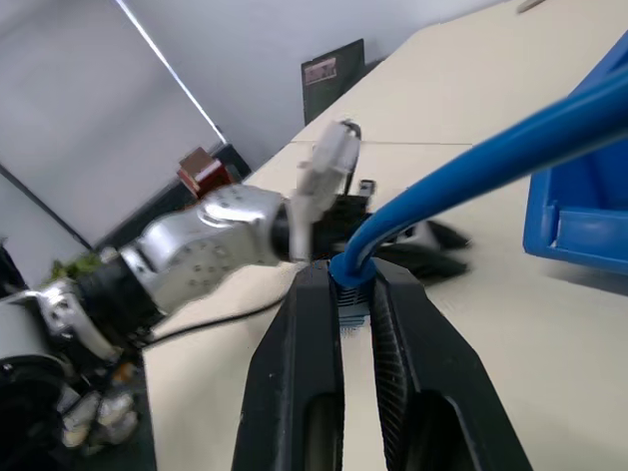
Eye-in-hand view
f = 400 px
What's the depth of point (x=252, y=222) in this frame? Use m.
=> 0.300
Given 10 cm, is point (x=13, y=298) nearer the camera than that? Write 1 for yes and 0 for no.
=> 0
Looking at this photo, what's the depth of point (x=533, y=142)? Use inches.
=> 1.9
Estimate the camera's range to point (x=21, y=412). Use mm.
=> 255
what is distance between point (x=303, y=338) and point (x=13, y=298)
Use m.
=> 0.308
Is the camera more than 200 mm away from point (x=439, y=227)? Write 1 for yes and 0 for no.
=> 1
